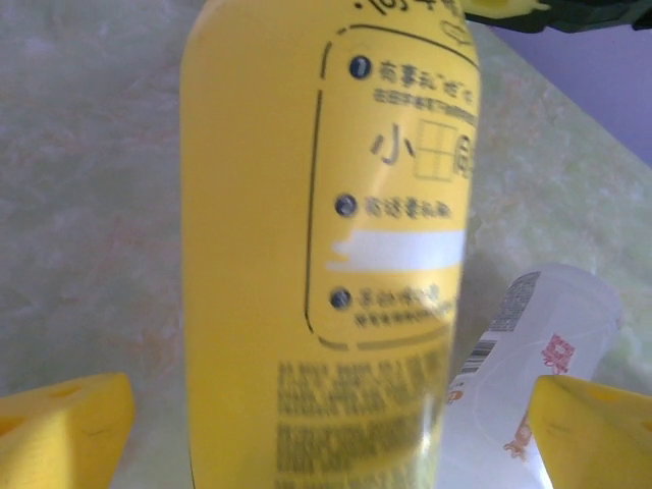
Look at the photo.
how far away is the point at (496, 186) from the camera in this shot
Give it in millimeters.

364 mm

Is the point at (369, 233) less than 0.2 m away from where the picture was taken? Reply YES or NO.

YES

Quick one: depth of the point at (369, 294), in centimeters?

7.4 cm

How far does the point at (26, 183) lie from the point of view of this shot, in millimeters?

241 mm

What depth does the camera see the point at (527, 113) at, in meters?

0.437 m

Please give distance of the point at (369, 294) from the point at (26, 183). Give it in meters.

0.258 m

